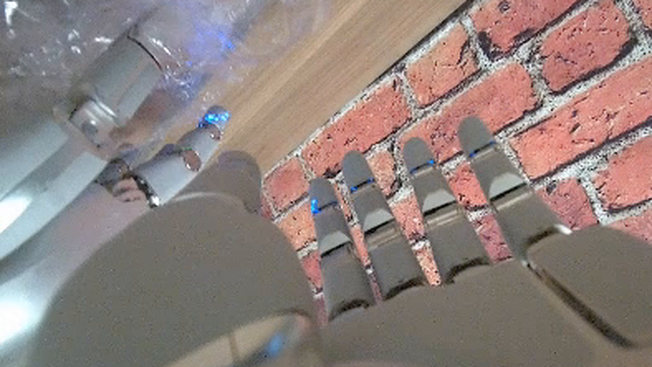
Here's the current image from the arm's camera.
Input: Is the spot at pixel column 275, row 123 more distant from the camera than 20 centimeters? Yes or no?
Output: yes
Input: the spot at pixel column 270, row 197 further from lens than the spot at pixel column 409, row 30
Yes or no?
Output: yes
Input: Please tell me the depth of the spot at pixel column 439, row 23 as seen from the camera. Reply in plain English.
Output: The camera is 43.5 centimeters from the spot at pixel column 439, row 23.
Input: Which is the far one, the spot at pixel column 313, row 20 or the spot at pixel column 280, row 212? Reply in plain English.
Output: My answer is the spot at pixel column 280, row 212.
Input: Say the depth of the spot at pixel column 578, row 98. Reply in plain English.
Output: The depth is 37.2 centimeters.
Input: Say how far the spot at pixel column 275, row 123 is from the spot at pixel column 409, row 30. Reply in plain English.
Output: Looks like 18.3 centimeters.
